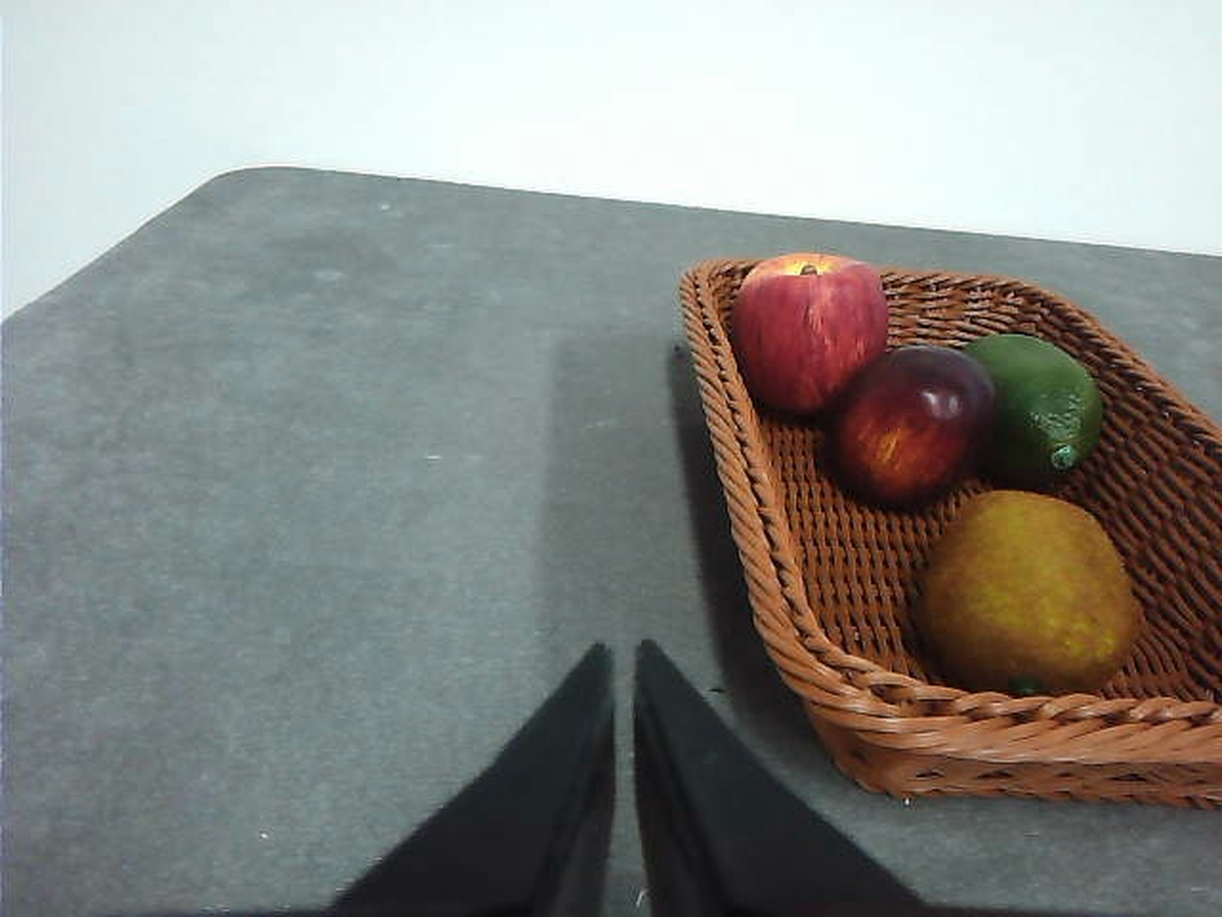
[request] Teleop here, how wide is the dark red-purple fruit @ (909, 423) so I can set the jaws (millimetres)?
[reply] 57 mm
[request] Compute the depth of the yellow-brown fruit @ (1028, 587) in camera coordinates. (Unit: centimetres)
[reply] 25.1 cm
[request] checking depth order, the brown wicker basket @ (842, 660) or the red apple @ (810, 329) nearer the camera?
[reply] the brown wicker basket
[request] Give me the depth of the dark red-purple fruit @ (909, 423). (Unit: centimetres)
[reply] 32.4 cm
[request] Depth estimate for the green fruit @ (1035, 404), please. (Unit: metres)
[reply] 0.346 m
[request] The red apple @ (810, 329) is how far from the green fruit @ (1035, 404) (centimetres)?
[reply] 9.3 cm
